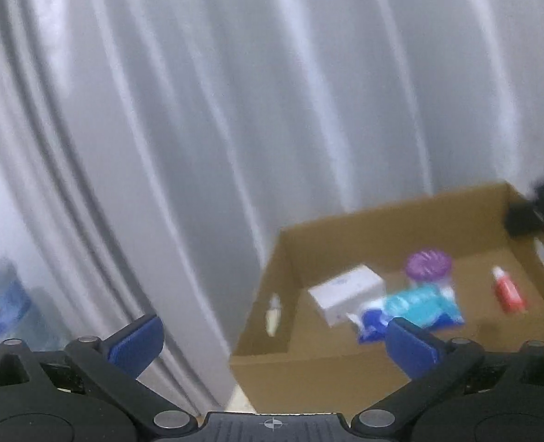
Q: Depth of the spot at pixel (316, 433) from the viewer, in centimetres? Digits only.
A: 5.5
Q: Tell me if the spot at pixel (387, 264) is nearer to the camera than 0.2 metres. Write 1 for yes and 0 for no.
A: 0
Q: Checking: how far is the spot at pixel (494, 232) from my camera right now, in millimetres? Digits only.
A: 405
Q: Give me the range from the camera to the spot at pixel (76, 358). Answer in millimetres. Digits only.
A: 79
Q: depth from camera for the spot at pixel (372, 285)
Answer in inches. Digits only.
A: 16.3
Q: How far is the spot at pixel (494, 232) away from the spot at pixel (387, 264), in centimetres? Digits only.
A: 16.0
